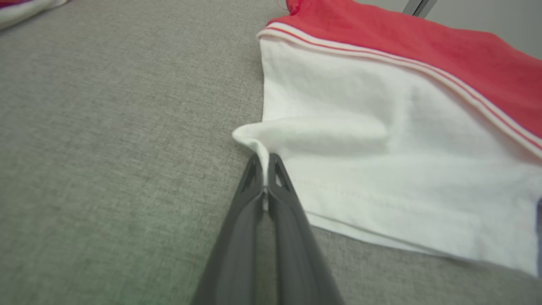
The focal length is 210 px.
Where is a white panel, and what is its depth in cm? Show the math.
Pixel: (380, 169)
Edge pixels: (367, 241), (425, 76)
Apparent size = sqrt((425 - 367)^2 + (241 - 76)^2) = 175 px
Actual size ≈ 8.7 cm
Distance from the camera = focal length * actual size / apparent size = 210 * 8.7 / 175 = 10.4 cm
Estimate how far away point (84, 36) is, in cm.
13.8
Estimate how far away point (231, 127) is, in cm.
11.1
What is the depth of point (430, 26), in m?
0.16
